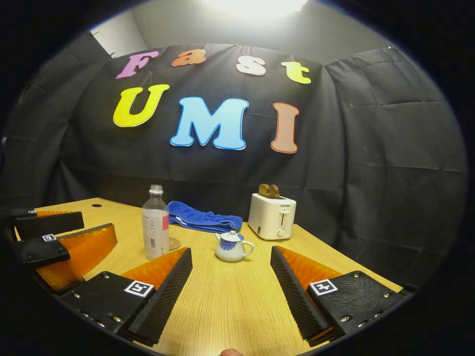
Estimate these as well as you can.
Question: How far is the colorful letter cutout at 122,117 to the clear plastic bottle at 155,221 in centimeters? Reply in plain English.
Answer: As the crow flies, the colorful letter cutout at 122,117 to the clear plastic bottle at 155,221 is 71.3 centimetres.

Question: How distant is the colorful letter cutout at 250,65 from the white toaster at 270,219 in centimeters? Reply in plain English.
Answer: A straight line from the white toaster at 270,219 to the colorful letter cutout at 250,65 would be 101.3 centimetres long.

